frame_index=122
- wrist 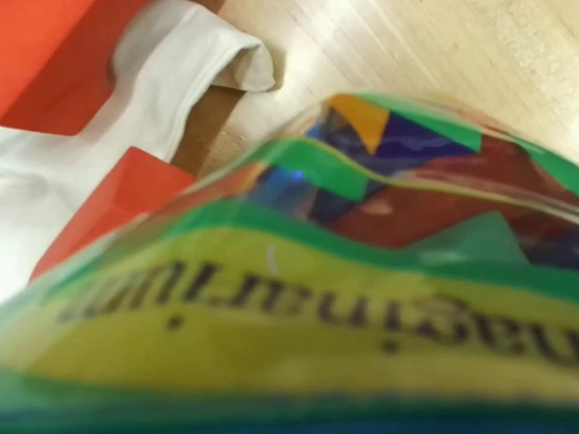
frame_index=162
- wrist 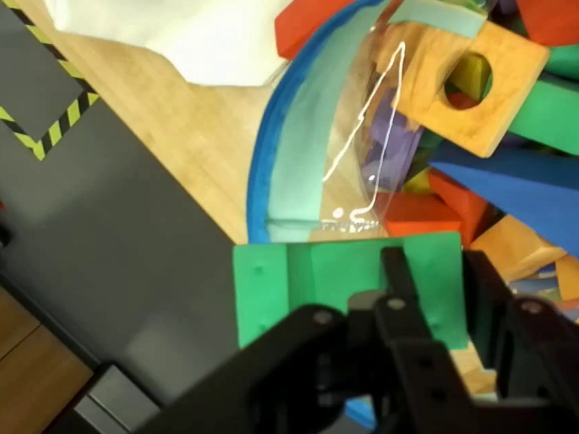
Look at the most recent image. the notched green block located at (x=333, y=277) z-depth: 17.4cm
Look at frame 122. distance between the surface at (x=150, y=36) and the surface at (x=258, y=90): 6.5cm
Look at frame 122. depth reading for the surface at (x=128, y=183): 23.5cm
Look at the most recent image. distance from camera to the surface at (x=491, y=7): 30.0cm
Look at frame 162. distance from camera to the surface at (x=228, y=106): 53.1cm
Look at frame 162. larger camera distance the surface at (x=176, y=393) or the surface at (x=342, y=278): the surface at (x=176, y=393)
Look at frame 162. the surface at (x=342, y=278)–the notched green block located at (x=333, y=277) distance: 0.3cm
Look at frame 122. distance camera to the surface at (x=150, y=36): 28.8cm
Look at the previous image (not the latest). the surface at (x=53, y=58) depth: 23.4cm
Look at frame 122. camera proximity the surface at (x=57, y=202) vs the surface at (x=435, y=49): the surface at (x=435, y=49)
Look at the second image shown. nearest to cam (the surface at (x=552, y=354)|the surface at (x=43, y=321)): the surface at (x=552, y=354)
